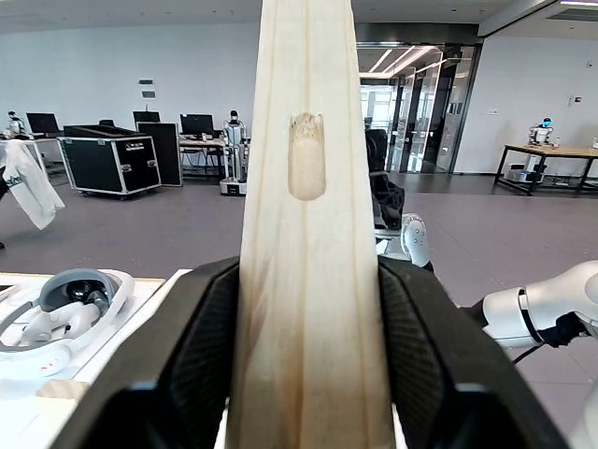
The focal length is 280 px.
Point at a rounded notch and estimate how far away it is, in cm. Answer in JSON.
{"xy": [306, 169], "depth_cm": 8.8}
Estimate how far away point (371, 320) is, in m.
0.08
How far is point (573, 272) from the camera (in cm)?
29.3
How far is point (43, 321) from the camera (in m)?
0.59
